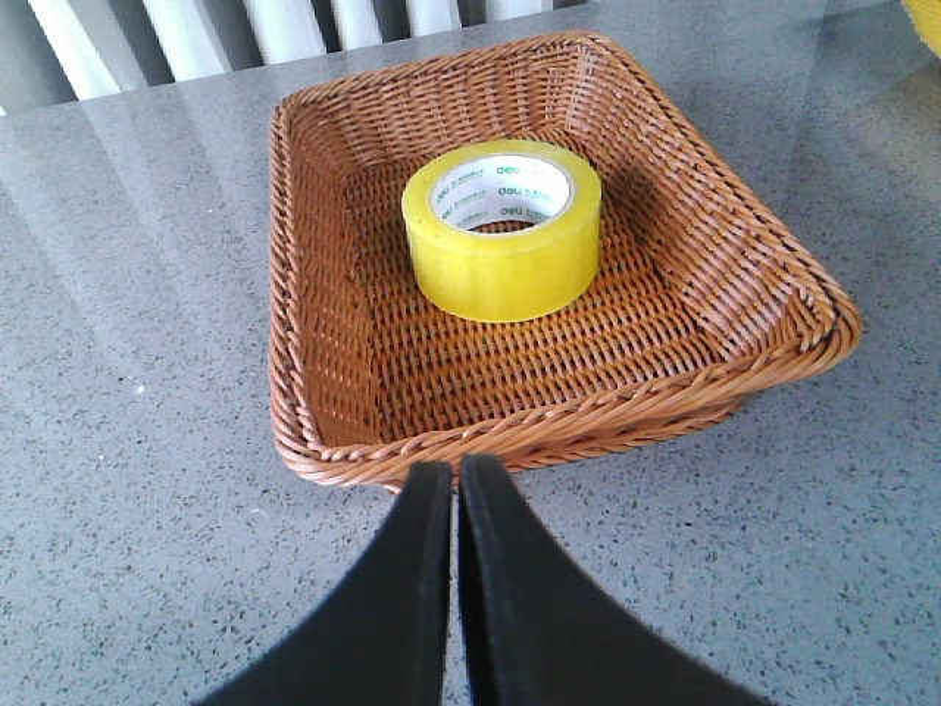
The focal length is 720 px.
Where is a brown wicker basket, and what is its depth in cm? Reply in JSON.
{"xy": [707, 309], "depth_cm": 36.8}
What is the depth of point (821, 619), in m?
0.274
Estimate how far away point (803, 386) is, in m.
0.352
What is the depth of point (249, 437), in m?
0.370
